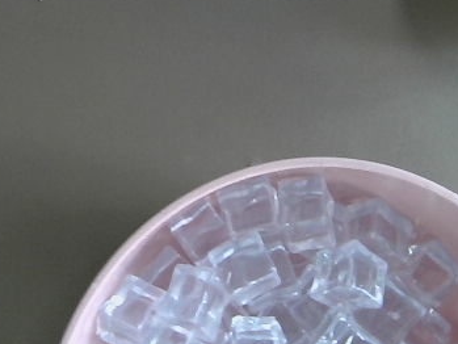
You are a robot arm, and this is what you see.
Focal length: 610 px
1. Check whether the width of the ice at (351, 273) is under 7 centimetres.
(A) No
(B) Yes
B
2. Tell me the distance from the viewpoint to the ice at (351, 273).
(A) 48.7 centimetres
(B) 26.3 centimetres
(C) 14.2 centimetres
B
